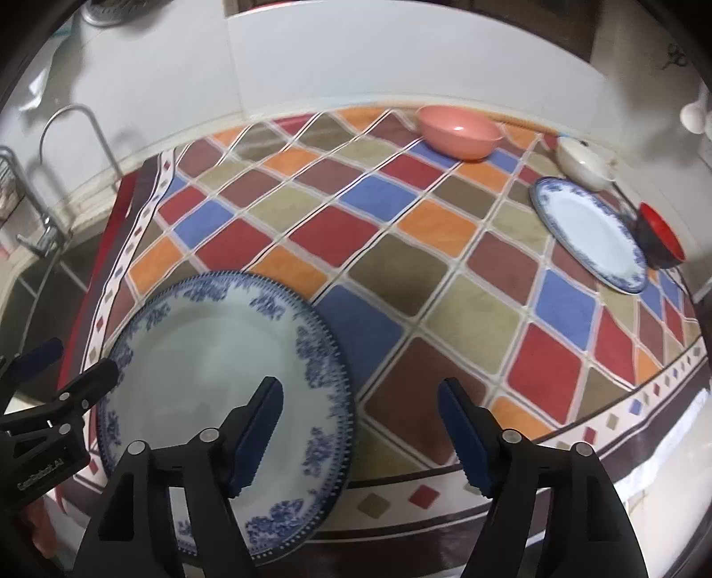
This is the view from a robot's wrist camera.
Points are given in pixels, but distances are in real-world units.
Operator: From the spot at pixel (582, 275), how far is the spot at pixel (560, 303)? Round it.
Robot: About 6 centimeters
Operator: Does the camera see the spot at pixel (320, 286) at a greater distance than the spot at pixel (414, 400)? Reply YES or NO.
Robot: YES
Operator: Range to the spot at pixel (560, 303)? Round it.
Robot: About 20 centimeters
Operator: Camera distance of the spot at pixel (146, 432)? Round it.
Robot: About 14 centimeters
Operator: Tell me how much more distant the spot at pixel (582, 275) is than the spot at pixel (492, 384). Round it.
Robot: About 5 centimeters
